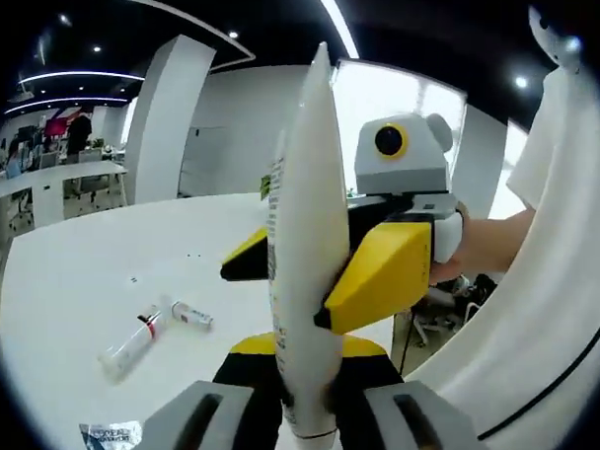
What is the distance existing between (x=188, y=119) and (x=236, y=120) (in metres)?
0.731

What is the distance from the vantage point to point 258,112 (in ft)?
8.494

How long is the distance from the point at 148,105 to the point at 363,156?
273.0 cm

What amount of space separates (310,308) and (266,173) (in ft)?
9.052

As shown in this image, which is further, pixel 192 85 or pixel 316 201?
pixel 192 85

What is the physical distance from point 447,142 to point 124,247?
75.5 cm

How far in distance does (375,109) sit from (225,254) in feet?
7.705

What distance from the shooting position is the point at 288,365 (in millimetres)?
64

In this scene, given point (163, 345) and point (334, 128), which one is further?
point (163, 345)

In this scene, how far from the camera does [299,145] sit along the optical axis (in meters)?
0.061

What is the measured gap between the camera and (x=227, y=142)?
2.805 meters

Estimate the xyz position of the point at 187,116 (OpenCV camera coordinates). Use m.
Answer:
(-1.466, -1.427, 2.161)

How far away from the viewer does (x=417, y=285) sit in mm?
67

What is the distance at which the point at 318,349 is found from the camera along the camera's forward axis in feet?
0.203

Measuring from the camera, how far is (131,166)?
6.230 ft

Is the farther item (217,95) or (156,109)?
(217,95)

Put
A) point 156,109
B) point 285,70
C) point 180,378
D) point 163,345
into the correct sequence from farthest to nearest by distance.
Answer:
1. point 285,70
2. point 156,109
3. point 163,345
4. point 180,378

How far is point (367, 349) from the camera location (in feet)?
0.256

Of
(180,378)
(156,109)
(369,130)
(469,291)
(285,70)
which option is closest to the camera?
(369,130)

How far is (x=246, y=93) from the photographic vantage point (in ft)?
8.529

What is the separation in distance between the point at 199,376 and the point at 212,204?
38.75 inches

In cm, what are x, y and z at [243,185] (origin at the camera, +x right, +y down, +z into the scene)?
(-80.0, -56.9, 284.0)

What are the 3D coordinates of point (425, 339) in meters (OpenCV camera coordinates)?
(1.073, 0.962, 1.337)
